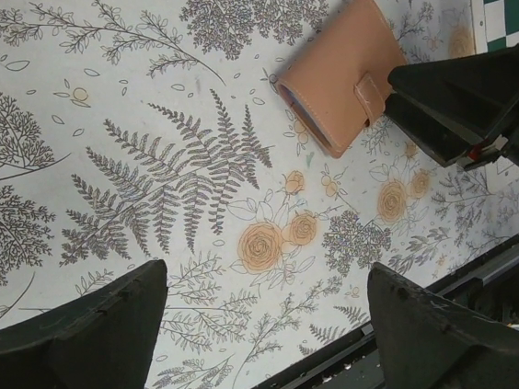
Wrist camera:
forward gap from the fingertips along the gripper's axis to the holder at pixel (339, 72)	19 cm
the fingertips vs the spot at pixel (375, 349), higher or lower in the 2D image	Higher
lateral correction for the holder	Right
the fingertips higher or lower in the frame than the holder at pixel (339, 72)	Lower
